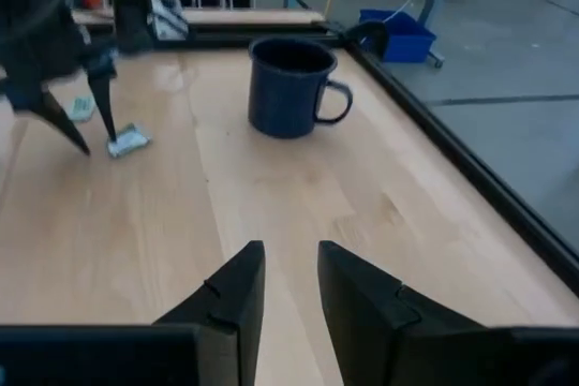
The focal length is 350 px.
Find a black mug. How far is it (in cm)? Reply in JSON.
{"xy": [293, 62], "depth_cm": 41.9}
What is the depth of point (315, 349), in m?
0.252
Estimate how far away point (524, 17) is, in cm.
358.0
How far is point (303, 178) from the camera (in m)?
0.377
